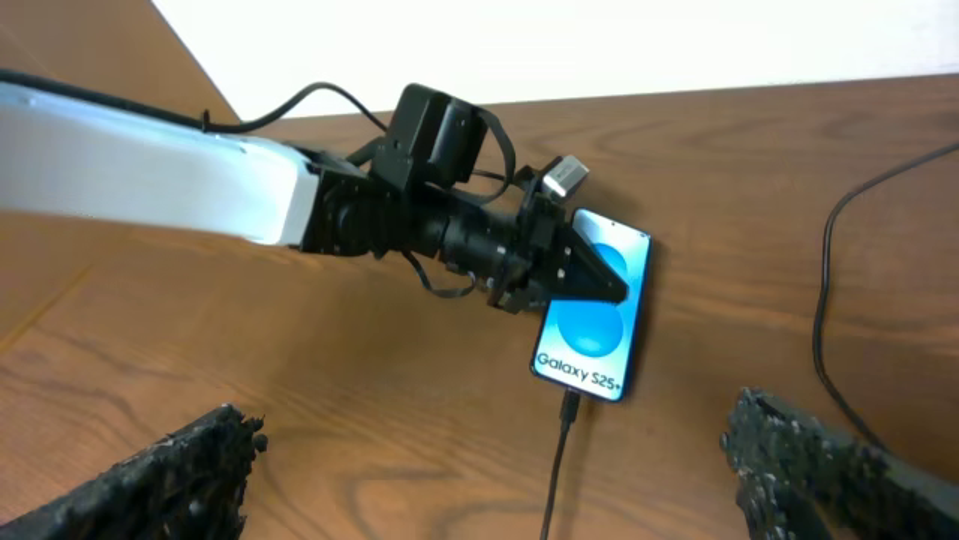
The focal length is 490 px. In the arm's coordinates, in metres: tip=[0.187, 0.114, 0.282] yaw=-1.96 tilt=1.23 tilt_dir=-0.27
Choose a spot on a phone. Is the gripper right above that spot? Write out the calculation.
Phone: pixel (588, 332)
Going straight down, the gripper lands: below the image
Gap right in the image ≈ 0.016 m
Gap up in the image ≈ 0.189 m
Image right, in the arm's axes = (cos(yaw), sin(yaw)) = (cos(-1.96), sin(-1.96)) = (-0.379, -0.925)
Image up, in the arm's axes = (-sin(yaw), cos(yaw)) = (0.925, -0.379)
Move = gap right · image right + gap up · image up = 0.016 · (-0.379, -0.925) + 0.189 · (0.925, -0.379) = (0.169, -0.086) m
Goal = tip + move = (0.187, 0.114) + (0.169, -0.086) = (0.356, 0.028) m
Length of the move = √(0.169² + (-0.086)²) = 0.190 m
Lined up (within 0.02 m)? 0.190 ≥ 0.02, so no
